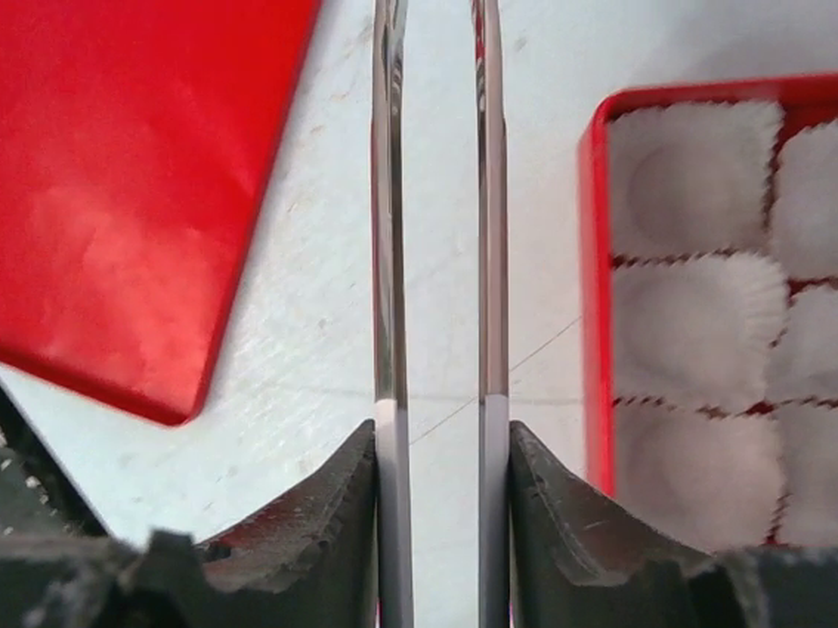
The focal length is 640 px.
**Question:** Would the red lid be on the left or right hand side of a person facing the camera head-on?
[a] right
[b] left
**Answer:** [a] right

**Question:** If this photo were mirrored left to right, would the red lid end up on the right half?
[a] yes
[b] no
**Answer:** [a] yes

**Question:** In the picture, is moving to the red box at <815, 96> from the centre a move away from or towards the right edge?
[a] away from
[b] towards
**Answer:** [b] towards

